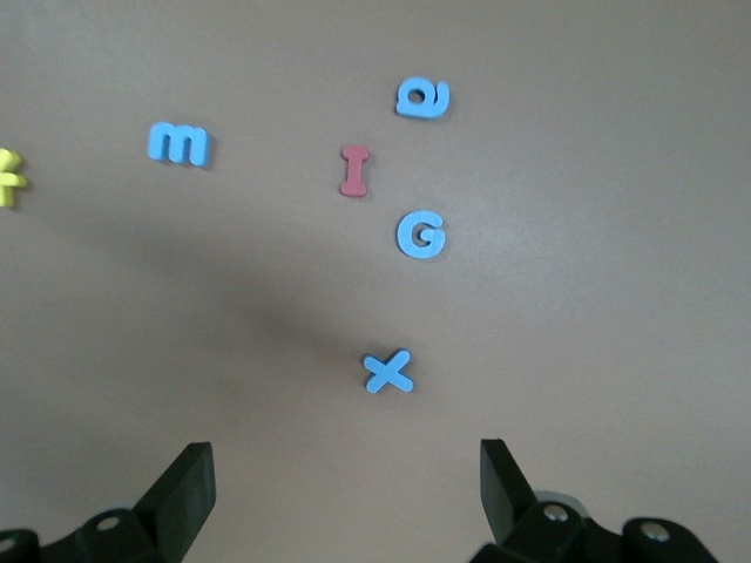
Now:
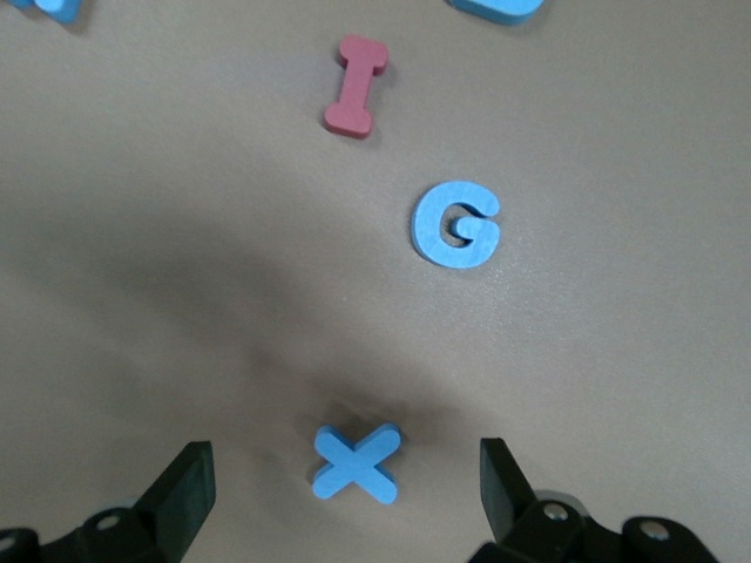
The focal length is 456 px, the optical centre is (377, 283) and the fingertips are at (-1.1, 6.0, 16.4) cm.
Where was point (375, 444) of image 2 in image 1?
[396, 360]
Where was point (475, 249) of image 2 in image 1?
[433, 246]
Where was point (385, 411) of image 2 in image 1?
[399, 341]
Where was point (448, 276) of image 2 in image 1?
[422, 263]
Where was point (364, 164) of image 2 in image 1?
[366, 210]
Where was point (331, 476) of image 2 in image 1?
[375, 380]
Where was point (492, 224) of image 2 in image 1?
[440, 231]
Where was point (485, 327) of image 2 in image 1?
[448, 288]
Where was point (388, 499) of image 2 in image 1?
[409, 388]
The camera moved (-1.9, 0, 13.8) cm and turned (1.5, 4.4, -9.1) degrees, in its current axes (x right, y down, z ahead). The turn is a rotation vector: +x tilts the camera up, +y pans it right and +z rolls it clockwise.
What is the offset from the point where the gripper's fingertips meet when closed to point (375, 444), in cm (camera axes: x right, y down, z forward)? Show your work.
Match in image 1: (396, 360)
Lens distortion: small
Corrected for the turn = (396, 360) rotated by (-1.5, -4.4, 9.1) degrees = (348, 372)
Shift in y = 372 - 444 = -72 px
Pixels from centre = 372 - 283 = 89 px
Depth = (focal length * move down - pixels from centre * move ahead) / shift = (456 * 0 - 89 * 13.8) / (-72) = (0 - 1228.2) / (-72) = -1228.2 / (-72) = 17.1 cm
Right of the camera = (x - centre x) * depth / focal length = (375 - 377) * 17.1 / 456 = -0.1 cm
Down from the camera = (y - centre y) * depth / focal length = (444 - 283) * 17.1 / 456 = 6.0 cm
Offset = (right, down, depth) - fingertips = (-0.1, 6.0, 17.1) - (-1.1, 6.0, 16.4) = (1.0, 0.0, 0.7) cm
Between the fingers? maybe
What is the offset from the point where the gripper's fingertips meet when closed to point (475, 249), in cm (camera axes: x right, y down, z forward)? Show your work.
Match in image 1: (433, 246)
Lens distortion: small
Corrected for the turn = (433, 246) rotated by (-1.5, -4.4, 9.1) degrees = (402, 265)
Shift in x = 402 - 475 = -73 px
Pixels from centre = 402 - 377 = 25 px
Depth = (focal length * move right - pixels from centre * move ahead) / shift = (456 * (-1.9) - 25 * 13.8) / (-73) = (-866.4 - 345) / (-73) = -1211.4 / (-73) = 16.6 cm
Right of the camera = (x - centre x) * depth / focal length = (475 - 377) * 16.6 / 456 = 3.6 cm
Down from the camera = (y - centre y) * depth / focal length = (249 - 283) * 16.6 / 456 = -1.2 cm
Offset = (right, down, depth) - fingertips = (3.6, -1.2, 16.6) - (-1.1, 6.0, 16.4) = (4.7, -7.2, 0.2) cm
Between the fingers? no
